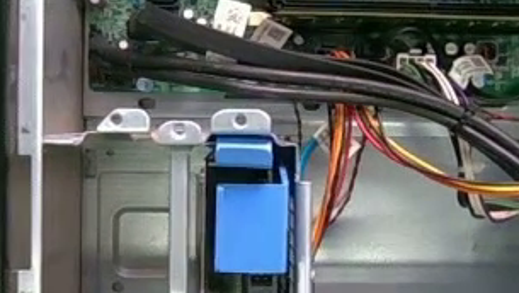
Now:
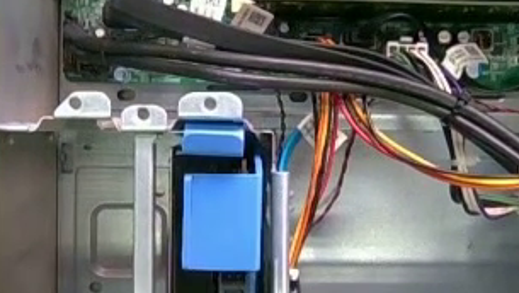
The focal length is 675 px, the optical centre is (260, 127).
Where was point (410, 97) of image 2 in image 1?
[420, 108]
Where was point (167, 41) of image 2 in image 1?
[189, 55]
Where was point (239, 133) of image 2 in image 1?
[267, 147]
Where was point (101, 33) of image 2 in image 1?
[124, 45]
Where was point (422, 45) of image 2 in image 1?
[430, 56]
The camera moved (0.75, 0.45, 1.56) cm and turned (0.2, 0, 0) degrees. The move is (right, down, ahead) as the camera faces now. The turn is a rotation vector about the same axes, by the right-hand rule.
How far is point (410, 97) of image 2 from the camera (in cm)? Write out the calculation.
Same point in image 1: (420, 108)
Lens distortion: small
Corrected for the turn = (420, 108) rotated by (-0.2, 0, 0) degrees = (420, 110)
Disparity in y = 110 - 97 = 13 px
Pixels from centre = 110 - 127 = -17 px
Depth = (focal length * move down - pixels from centre * move ahead) / disparity = (675 * 0.45 - (-17) * 1.56) / 13 = (303.75 - (-26.52)) / 13 = 330.27 / 13 = 25.4 cm
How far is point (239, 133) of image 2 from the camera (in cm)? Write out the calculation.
Same point in image 1: (267, 147)
Lens distortion: small
Corrected for the turn = (267, 147) rotated by (-0.2, 0, 0) degrees = (267, 149)
Disparity in x = 267 - 239 = 28 px
Pixels from centre = 267 - 260 = 7 px
Depth = (focal length * move right - pixels from centre * move ahead) / disparity = (675 * 0.75 - 7 * 1.56) / 28 = (506.25 - 10.92) / 28 = 495.33 / 28 = 17.7 cm
